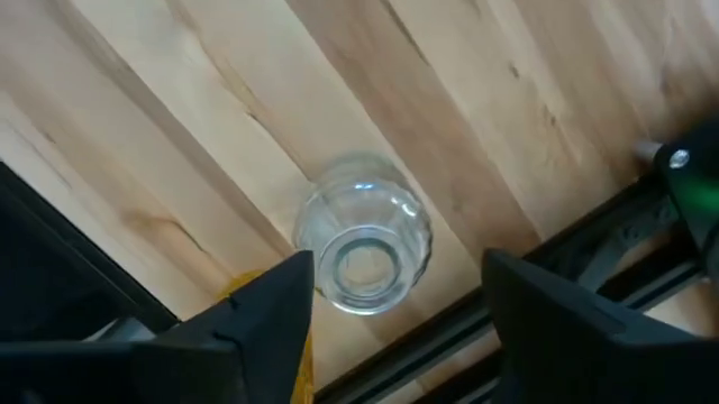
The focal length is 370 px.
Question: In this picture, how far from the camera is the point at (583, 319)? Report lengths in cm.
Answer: approx. 6.3 centimeters

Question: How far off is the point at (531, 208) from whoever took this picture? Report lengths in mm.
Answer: approx. 236 millimeters

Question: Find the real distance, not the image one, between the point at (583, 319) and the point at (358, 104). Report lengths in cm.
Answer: approx. 17.1 centimeters

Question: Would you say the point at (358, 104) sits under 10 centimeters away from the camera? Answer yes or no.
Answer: no

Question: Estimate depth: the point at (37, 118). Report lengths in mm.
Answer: approx. 204 millimeters

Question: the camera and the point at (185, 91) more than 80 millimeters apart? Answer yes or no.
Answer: yes

